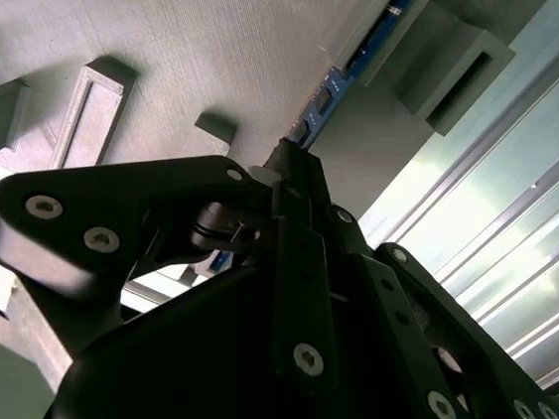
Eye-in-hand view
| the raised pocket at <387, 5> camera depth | 12.1 centimetres |
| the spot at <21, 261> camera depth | 7.0 centimetres |
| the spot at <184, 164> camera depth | 10.8 centimetres |
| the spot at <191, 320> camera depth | 7.2 centimetres |
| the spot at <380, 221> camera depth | 20.0 centimetres |
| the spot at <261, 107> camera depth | 16.3 centimetres |
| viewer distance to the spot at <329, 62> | 15.3 centimetres |
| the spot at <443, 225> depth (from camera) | 20.1 centimetres |
